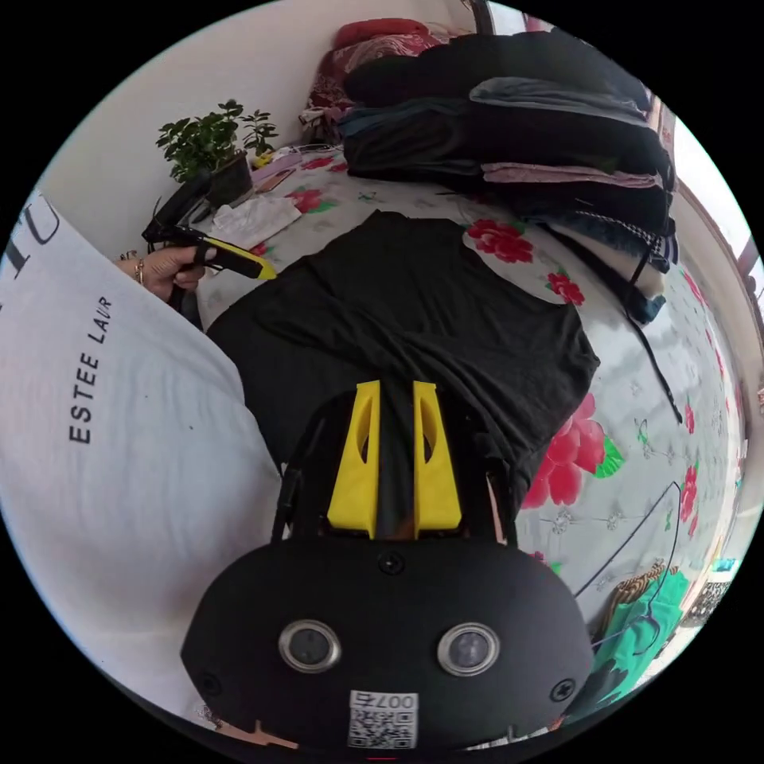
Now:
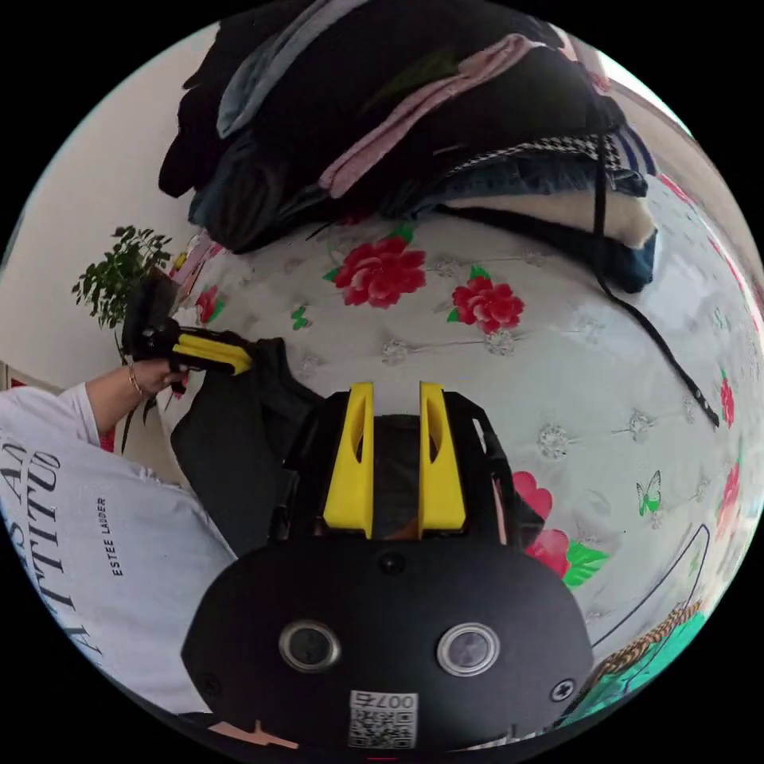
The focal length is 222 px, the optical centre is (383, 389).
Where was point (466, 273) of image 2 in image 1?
[556, 268]
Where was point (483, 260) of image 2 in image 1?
[566, 266]
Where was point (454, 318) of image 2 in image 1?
[548, 287]
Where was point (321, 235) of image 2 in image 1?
[450, 198]
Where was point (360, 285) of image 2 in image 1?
[488, 242]
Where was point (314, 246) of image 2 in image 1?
[444, 201]
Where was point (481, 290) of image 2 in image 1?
[563, 280]
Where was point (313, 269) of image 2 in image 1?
[445, 216]
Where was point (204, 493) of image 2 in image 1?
[265, 350]
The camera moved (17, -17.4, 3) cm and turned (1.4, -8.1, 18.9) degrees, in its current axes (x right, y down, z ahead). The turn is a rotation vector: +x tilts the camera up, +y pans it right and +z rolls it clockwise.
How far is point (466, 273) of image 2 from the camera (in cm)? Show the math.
Match in image 1: (556, 268)
Lens distortion: too large to triangulate
Estimated depth ~ 23.1 cm
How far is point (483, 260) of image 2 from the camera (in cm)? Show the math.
Match in image 1: (566, 266)
Lens distortion: too large to triangulate
Estimated depth ~ 22.8 cm
